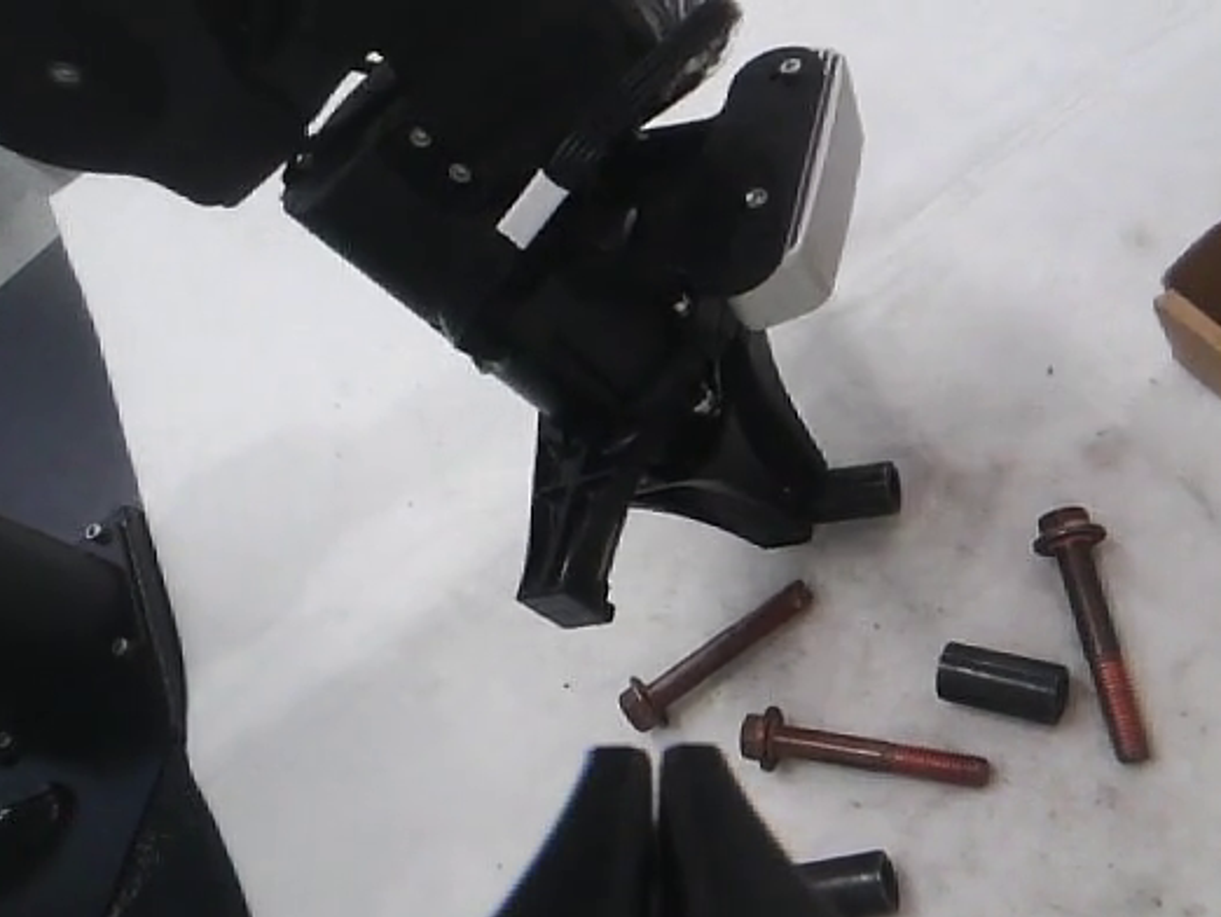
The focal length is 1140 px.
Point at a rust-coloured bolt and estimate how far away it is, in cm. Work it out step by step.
Position in the image: (1070, 536)
Edge pixels: (1058, 511), (1147, 738)
Span in pixels = √((1147 - 1058)² + (738 - 511)²) = 244 px
Actual span ≈ 6.7 cm
Distance = focal length · actual span / span in pixels = 1140 · 6.7 / 244 = 31.3 cm
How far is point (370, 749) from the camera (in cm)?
43.7
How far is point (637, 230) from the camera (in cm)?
26.7
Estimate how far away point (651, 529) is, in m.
0.418
